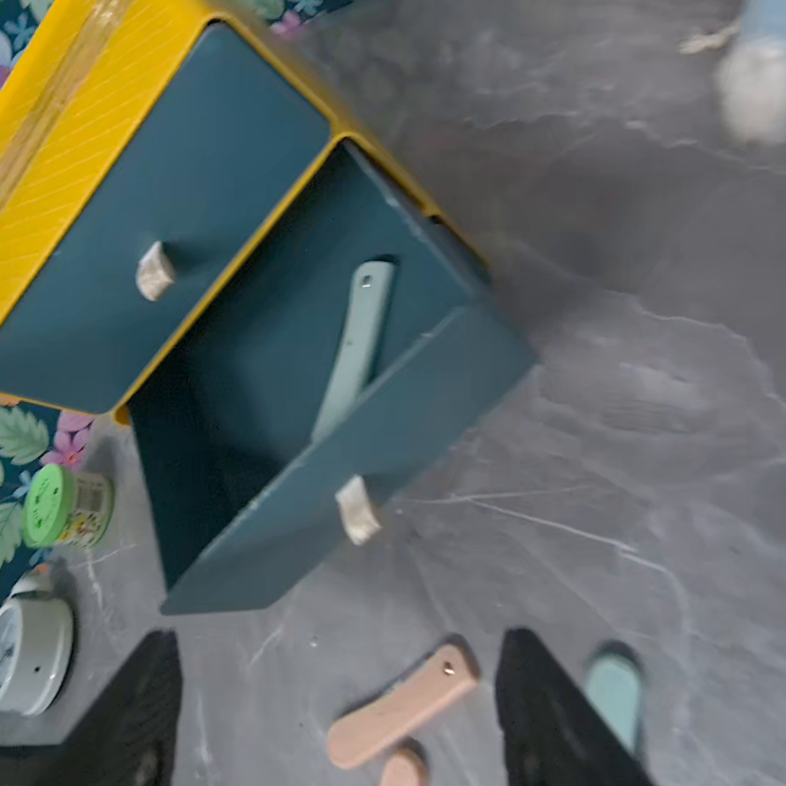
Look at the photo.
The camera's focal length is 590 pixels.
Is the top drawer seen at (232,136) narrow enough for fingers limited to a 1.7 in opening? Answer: Nope.
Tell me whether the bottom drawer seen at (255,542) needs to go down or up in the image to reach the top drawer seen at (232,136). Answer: Up.
